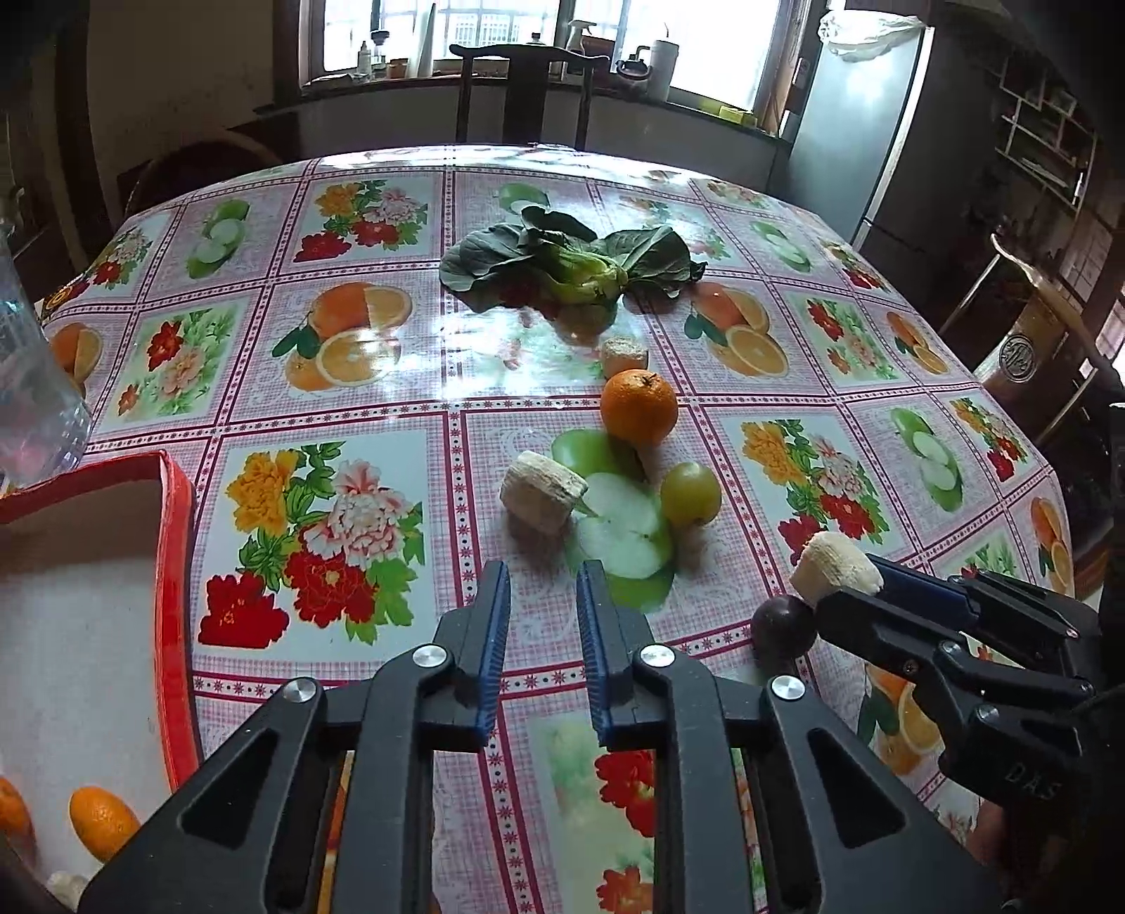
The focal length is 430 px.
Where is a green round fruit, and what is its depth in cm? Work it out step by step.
Pixel: (691, 494)
Edge pixels: (676, 464), (701, 527)
Span in the image = √((701 − 676)² + (527 − 464)²) = 68 px
Real span ≈ 2.7 cm
Distance = focal length × real span / span in the image = 430 × 2.7 / 68 = 17.1 cm
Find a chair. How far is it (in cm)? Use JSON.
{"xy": [524, 92], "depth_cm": 92.4}
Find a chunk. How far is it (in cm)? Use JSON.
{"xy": [835, 563], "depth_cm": 11.4}
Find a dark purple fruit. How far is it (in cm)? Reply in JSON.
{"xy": [785, 626], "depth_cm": 13.2}
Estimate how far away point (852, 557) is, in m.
0.113
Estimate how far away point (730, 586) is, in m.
0.159
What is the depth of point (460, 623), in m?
0.093
